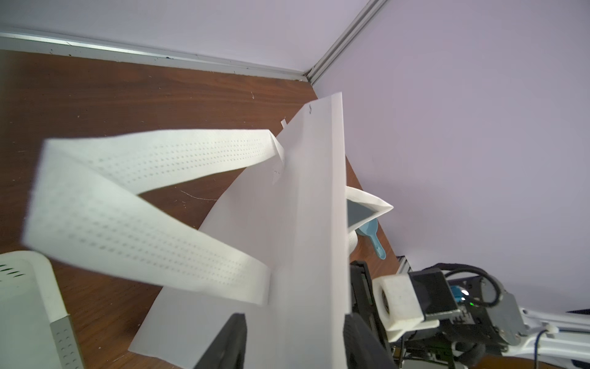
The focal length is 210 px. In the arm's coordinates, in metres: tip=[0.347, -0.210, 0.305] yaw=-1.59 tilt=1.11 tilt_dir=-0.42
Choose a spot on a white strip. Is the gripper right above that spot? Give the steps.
White strip: at (93, 226)
Where the gripper would land: (171, 319)
Gap right in the image: about -0.080 m
Gap up in the image: about 0.023 m
Image right, in the arm's axes = (cos(yaw), sin(yaw)) = (cos(-1.59), sin(-1.59)) = (-0.019, -1.000)
Image up, in the arm's axes = (-sin(yaw), cos(yaw)) = (1.000, -0.019)
Move = gap right * image right + gap up * image up = -0.080 * (-0.019, -1.000) + 0.023 * (1.000, -0.019) = (0.025, 0.080) m
New position = tip + move = (0.347, -0.210) + (0.025, 0.080) = (0.372, -0.130) m
Length of the move = sqrt(0.025^2 + 0.080^2) = 0.084 m
Lined up (within 0.02 m)? 0.084 >= 0.02, so no
